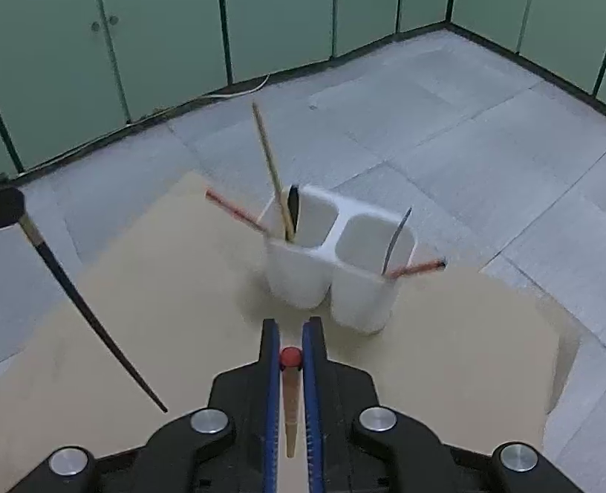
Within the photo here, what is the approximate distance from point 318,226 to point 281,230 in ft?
0.129

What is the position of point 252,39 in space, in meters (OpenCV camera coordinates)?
(-0.197, -0.809, 1.651)

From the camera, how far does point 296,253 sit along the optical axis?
439 millimetres

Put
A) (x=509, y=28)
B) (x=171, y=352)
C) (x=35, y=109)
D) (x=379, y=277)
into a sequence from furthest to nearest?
(x=509, y=28) → (x=35, y=109) → (x=171, y=352) → (x=379, y=277)

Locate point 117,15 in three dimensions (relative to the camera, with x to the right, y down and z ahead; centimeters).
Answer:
(-61.1, -75.3, 127.5)

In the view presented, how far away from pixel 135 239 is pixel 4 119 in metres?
1.072

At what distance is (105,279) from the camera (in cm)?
55.9

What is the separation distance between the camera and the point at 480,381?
471mm

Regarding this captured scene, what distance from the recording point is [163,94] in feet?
5.226

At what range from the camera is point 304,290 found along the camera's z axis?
505 mm

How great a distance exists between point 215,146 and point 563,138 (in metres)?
1.404

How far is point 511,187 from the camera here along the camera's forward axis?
1.446m

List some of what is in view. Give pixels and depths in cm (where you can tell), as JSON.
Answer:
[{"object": "dark chopstick", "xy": [81, 303]}, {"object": "white holder", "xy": [339, 262], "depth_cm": 42.6}]

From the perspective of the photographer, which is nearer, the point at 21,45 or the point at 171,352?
the point at 171,352

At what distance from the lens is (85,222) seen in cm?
134.0

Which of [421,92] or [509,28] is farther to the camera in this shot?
[509,28]

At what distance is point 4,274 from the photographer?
119.2 centimetres

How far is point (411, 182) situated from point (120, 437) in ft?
4.060
